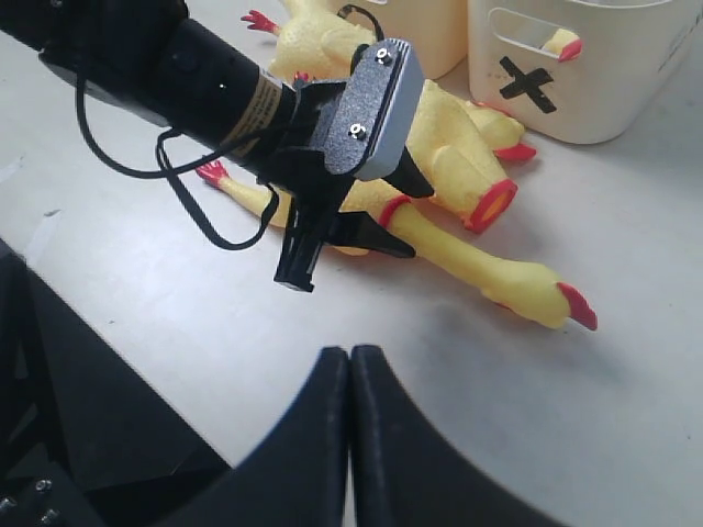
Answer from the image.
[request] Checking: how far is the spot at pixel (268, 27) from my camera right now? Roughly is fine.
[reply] about 25 inches
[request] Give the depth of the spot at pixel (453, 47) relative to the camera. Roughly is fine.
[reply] about 21 inches
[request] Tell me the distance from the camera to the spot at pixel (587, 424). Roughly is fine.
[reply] about 14 inches
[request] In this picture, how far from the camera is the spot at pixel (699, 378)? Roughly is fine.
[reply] about 14 inches
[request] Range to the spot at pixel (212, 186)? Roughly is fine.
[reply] about 21 inches
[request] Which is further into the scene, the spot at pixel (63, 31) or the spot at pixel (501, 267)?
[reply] the spot at pixel (501, 267)
